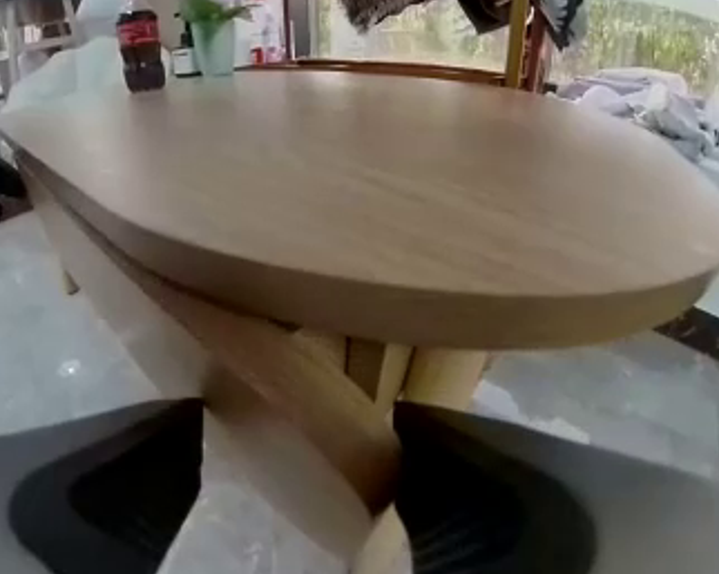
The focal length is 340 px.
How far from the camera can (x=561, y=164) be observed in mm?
144

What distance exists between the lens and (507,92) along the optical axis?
1.194 feet

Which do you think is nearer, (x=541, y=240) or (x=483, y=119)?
(x=541, y=240)

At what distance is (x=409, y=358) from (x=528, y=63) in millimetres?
708

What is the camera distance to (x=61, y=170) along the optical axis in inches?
3.83

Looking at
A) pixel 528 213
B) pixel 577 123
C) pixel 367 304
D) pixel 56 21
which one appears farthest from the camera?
pixel 56 21

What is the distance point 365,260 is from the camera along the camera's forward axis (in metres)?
0.068

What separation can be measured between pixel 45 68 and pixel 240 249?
2.048 metres

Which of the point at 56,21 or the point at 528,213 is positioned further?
the point at 56,21

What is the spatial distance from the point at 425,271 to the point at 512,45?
0.518m

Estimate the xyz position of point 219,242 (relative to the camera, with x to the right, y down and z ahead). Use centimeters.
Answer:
(-3.1, -1.0, 7.0)

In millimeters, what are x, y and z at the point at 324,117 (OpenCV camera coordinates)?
(-18, -101, 185)

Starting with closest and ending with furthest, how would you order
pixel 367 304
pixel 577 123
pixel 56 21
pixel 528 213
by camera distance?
pixel 367 304 → pixel 528 213 → pixel 577 123 → pixel 56 21

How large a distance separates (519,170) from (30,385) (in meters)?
0.790

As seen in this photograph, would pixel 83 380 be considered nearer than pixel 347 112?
No

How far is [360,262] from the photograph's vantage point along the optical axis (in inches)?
2.66

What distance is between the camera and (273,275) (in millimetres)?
67

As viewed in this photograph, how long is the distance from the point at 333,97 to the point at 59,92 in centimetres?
179.9

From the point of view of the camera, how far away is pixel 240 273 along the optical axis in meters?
0.069

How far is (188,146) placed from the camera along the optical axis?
0.434 feet

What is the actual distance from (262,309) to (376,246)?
0.028 m

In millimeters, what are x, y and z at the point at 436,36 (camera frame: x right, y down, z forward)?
(282, -802, 940)

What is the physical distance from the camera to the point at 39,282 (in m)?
0.675
